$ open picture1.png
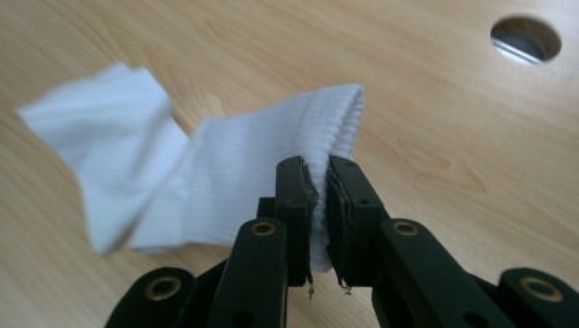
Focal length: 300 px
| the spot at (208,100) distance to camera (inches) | 9.1 |
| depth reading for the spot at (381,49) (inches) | 9.3 |
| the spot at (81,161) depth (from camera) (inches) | 7.7 |
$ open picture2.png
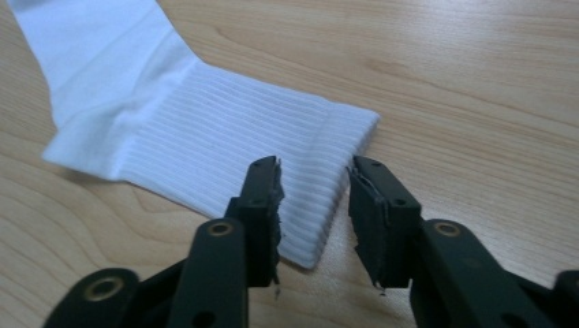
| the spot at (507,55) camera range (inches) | 5.7 |
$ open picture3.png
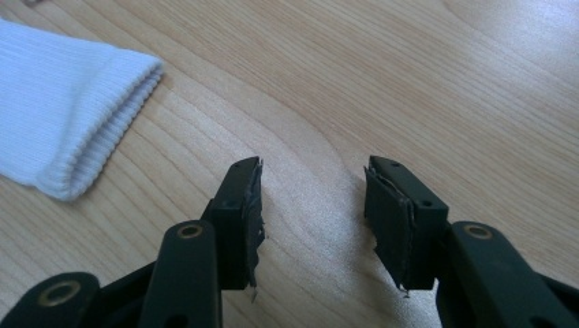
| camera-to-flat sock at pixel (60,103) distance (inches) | 5.1 |
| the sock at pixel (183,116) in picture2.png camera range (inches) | 6.1 |
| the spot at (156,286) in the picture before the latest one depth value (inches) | 2.4 |
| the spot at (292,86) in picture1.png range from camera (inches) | 9.0 |
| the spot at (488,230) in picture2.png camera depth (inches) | 4.5 |
